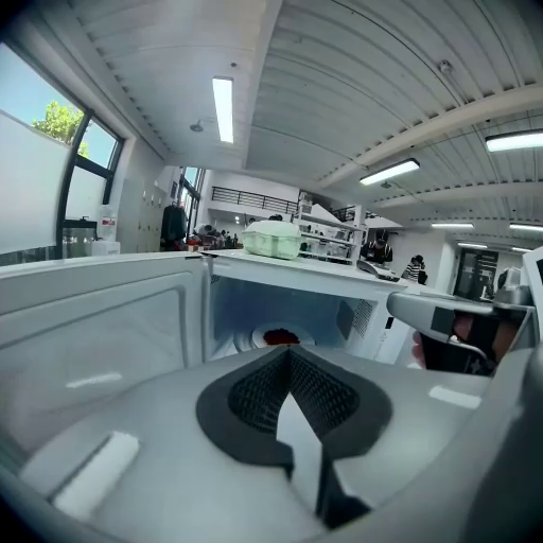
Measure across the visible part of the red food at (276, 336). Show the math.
Actual size ≈ 7.9 cm
Edges: (264, 338), (295, 335)
Size in the image = √((295 − 264)² + (338 − 335)²) = 31 px
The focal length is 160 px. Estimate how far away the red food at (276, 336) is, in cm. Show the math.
Distance = focal length × actual size ÷ size in the image = 160 × 7.9 ÷ 31 = 40.8 cm
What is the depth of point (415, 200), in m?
3.170
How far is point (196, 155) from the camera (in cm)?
276.5
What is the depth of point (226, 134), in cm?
175.3
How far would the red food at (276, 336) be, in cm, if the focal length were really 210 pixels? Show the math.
Distance = focal length × actual size ÷ size in the image = 210 × 7.9 ÷ 31 = 53.5 cm
